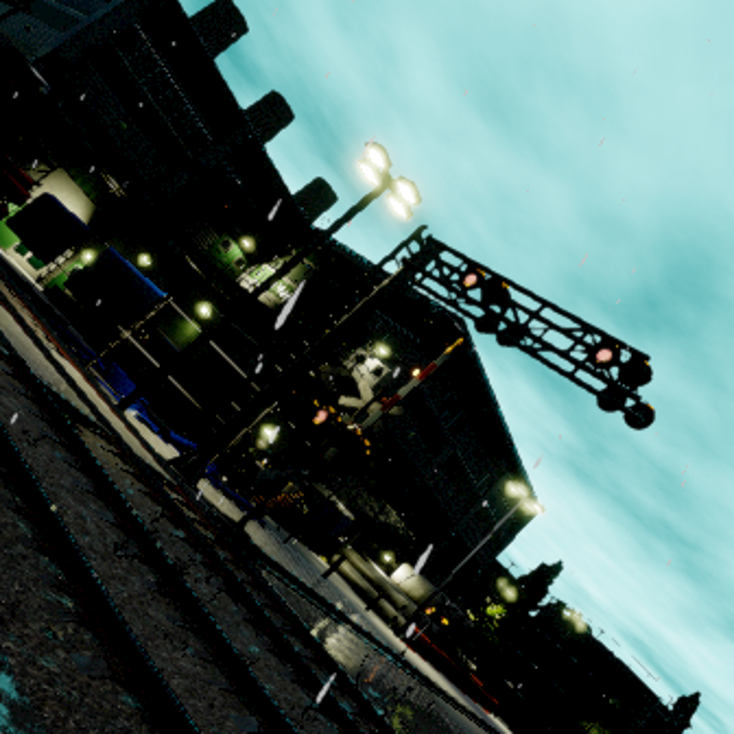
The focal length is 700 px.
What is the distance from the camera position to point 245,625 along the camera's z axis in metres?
10.1

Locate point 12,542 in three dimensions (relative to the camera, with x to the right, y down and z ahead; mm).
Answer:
(-2790, 1468, 6117)

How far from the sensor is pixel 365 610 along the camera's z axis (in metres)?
31.1

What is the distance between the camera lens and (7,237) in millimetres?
41173

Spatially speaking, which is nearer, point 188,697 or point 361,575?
point 188,697

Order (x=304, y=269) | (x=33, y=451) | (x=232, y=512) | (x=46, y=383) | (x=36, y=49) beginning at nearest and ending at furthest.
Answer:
(x=33, y=451) → (x=46, y=383) → (x=232, y=512) → (x=36, y=49) → (x=304, y=269)

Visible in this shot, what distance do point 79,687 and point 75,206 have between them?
41203mm

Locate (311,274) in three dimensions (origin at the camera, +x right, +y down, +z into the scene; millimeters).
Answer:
(-3165, -5774, 48078)

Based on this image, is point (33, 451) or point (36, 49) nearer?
point (33, 451)

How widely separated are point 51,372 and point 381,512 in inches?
1221

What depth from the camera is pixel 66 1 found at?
43.2 metres

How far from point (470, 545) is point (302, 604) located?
1466 inches

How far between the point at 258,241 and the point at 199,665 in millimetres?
44539

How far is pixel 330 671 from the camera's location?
461 inches

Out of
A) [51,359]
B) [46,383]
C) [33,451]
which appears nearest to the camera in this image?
[33,451]

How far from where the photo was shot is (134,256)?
4101 cm

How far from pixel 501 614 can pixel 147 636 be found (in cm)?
7128

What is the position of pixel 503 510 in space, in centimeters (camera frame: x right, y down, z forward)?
(1114, 1162, 5421)

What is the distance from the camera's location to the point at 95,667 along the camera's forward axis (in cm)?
515

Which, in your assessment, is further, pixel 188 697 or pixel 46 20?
pixel 46 20

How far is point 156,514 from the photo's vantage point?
1203cm

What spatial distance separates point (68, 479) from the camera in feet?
30.7

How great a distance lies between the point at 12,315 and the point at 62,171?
1041 inches
